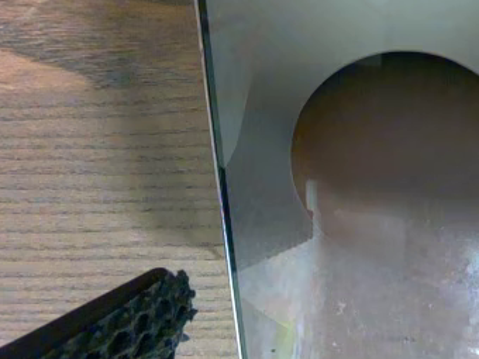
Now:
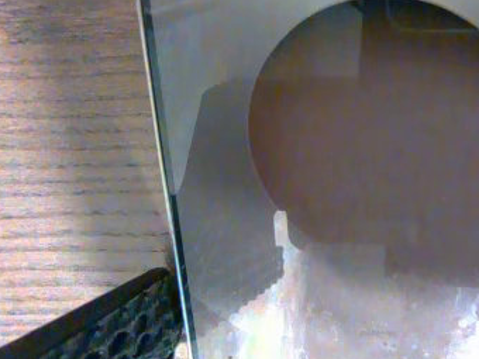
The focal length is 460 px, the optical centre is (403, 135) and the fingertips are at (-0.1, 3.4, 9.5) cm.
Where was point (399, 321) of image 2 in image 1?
[417, 319]
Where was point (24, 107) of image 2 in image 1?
[104, 140]
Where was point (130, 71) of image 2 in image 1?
[191, 109]
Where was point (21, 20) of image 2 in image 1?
[104, 70]
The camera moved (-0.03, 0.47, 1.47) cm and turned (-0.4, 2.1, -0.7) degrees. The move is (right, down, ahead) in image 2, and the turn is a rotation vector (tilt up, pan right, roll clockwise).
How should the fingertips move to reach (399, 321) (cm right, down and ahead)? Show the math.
In image 1: (417, 319)
Lens distortion: small
Corrected for the turn = (417, 319) rotated by (0.4, -2.1, 0.7) degrees = (398, 315)
Parallax in y = 315 − 321 = -6 px, too small to triangulate
Depth by eye ≈ 9.1 cm
Right of the camera = (x − centre x) × depth / focal length = (399 − 403) × 9.1 / 460 = -0.1 cm
Down from the camera = (y − centre y) × depth / focal length = (321 − 135) × 9.1 / 460 = 3.7 cm
From the fingertips = (right, down, depth) − fingertips = (-0.1, 3.7, 9.1) − (-0.1, 3.4, 9.5) = (0.0, 0.3, -0.4) cm
Would the fingertips close on that exact spot? yes
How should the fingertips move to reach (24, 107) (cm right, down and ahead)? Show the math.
In image 1: (104, 140)
Lens distortion: small
Corrected for the turn = (104, 140) rotated by (0.4, -2.1, 0.7) degrees = (79, 133)
Parallax in x = 79 − 24 = 55 px
Pixels from centre = 79 − 403 = -324 px
Depth = (focal length × move right − pixels from centre × move ahead) / parallax = (460 × (-0.03) − (-324) × 1.47) / 55 = (-13.8 − (-476.28)) / 55 = 462.48 / 55 = 8.4 cm
Right of the camera = (x − centre x) × depth / focal length = (24 − 403) × 8.4 / 460 = -6.9 cm
Down from the camera = (y − centre y) × depth / focal length = (107 − 135) × 8.4 / 460 = -0.5 cm
From the fingertips = (right, down, depth) − fingertips = (-6.9, -0.5, 8.4) − (-0.1, 3.4, 9.5) = (-6.8, -3.9, -1.1) cm
Would the fingertips close on that exact spot? no
